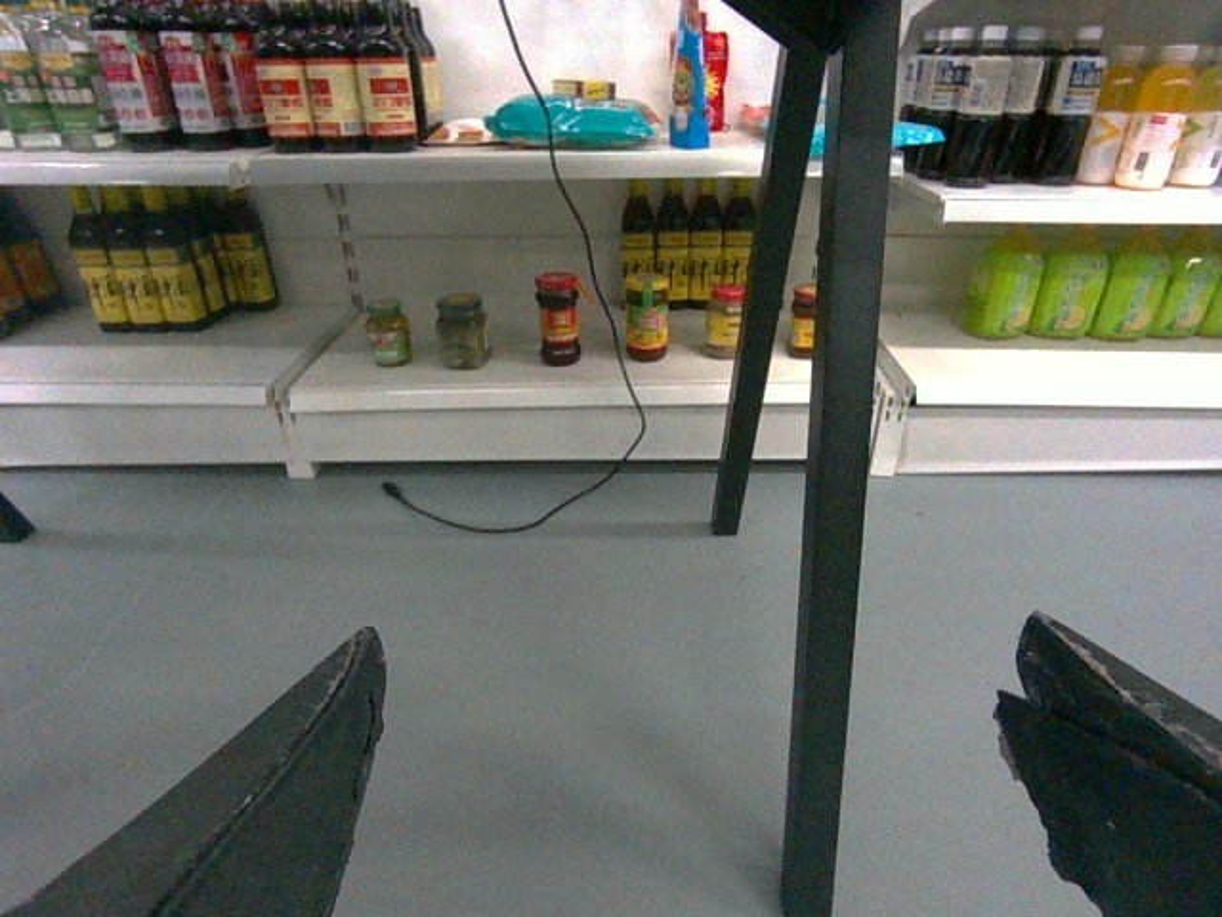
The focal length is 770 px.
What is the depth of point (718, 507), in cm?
107.8
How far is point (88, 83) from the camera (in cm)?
109.2
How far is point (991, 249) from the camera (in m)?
1.278
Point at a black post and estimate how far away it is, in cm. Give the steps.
Pixel: (854, 170)
Edge pixels: (810, 456), (869, 460)
Span in the image = √((869 - 810)² + (460 - 456)²) = 59 px
Physical span ≈ 4.0 cm
Depth = focal length · physical span / span in the image = 770 · 4.0 / 59 = 52.2 cm
